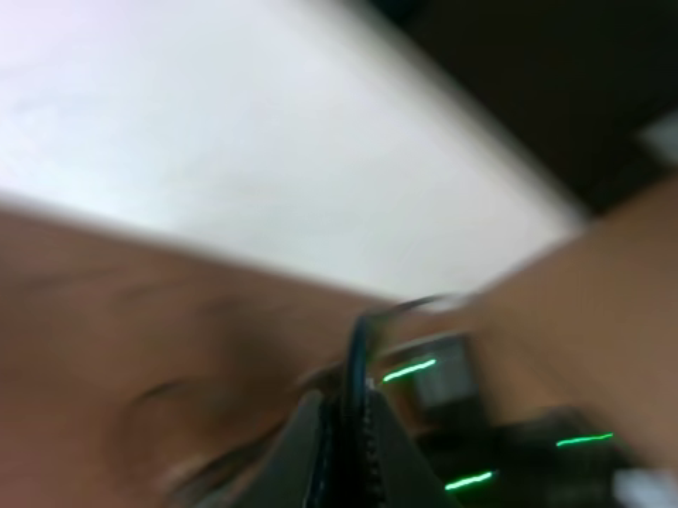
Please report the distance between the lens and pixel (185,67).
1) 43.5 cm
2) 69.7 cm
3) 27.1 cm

1

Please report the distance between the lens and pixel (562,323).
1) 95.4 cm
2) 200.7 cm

1

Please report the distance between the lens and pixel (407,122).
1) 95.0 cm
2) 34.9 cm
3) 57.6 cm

3

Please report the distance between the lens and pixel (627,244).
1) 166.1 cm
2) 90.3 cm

2

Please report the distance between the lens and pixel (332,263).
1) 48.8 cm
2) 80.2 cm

2

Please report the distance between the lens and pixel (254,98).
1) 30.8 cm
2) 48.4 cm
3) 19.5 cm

2

